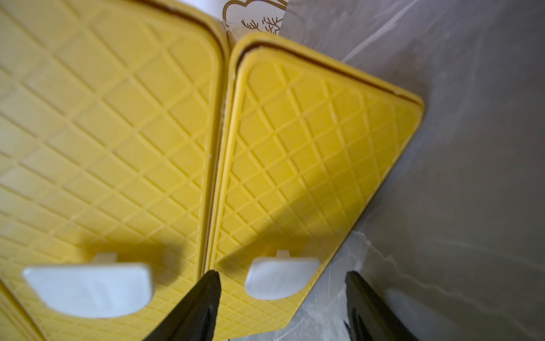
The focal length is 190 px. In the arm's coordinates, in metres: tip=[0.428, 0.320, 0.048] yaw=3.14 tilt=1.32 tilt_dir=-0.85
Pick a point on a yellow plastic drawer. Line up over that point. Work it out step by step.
Yellow plastic drawer: at (320, 127)
Going straight down, the gripper lands at: (279, 281)
Offset right in the picture ~ 0.050 m
Offset up in the picture ~ 0.053 m
Picture right, in the arm's axes = (cos(yaw), sin(yaw)) = (cos(3.14), sin(3.14)) = (-1.000, 0.002)
Picture up, in the arm's axes = (-sin(yaw), cos(yaw)) = (-0.002, -1.000)
Move = offset right * picture right + offset up * picture up = 0.050 * (-1.000, 0.002) + 0.053 * (-0.002, -1.000) = (-0.050, -0.053) m
New position = tip + move = (0.428, 0.320) + (-0.050, -0.053) = (0.378, 0.267) m
Length of the move = sqrt((-0.050)**2 + (-0.053)**2) = 0.073 m
Lined up before moving (within 0.02 m)? 0.073 >= 0.02, so no
